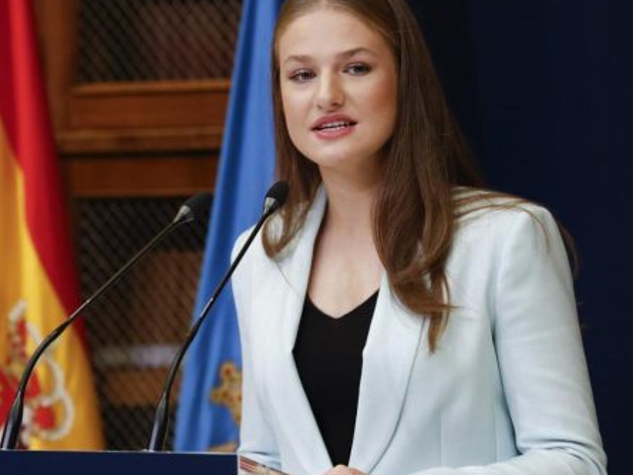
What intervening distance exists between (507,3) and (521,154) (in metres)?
0.29

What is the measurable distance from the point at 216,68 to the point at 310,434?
2.58 metres

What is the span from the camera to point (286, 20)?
3838 millimetres

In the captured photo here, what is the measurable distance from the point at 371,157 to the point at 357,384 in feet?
1.20

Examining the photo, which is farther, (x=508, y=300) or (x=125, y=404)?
(x=125, y=404)

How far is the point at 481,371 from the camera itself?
3522 millimetres

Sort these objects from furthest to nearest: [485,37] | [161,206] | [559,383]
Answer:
[161,206], [485,37], [559,383]

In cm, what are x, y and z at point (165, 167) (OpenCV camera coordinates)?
(-34, -16, 610)

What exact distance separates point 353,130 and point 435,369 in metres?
0.36

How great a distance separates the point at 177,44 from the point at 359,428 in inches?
106

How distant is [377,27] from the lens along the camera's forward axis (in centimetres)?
370

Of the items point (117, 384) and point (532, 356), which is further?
point (117, 384)

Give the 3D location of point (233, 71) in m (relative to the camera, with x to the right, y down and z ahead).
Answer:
(-0.17, -0.34, 5.58)

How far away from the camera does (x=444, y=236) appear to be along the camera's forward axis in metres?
3.61

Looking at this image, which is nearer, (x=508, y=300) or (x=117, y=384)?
(x=508, y=300)

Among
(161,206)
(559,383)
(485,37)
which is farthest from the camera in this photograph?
(161,206)

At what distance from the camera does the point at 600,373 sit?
4.98 metres

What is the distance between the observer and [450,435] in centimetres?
353

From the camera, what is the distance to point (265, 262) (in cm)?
400

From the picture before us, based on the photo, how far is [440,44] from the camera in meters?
5.27

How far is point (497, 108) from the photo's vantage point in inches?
205

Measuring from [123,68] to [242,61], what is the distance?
817mm

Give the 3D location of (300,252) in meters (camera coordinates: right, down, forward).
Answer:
(-0.02, 0.02, 3.91)
